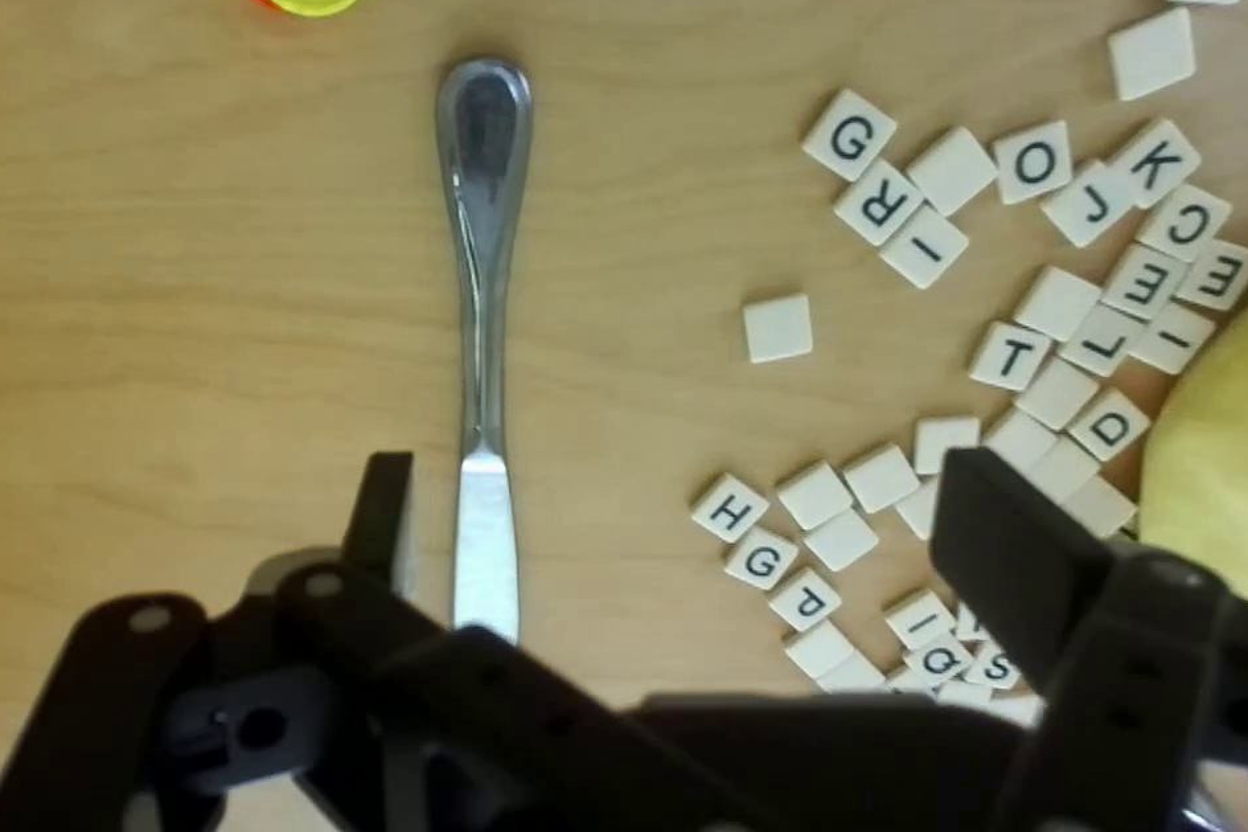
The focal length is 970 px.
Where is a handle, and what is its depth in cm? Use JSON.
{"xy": [484, 106], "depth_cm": 25.6}
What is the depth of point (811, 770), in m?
0.09
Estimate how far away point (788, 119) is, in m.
0.26
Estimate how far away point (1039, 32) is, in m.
0.26
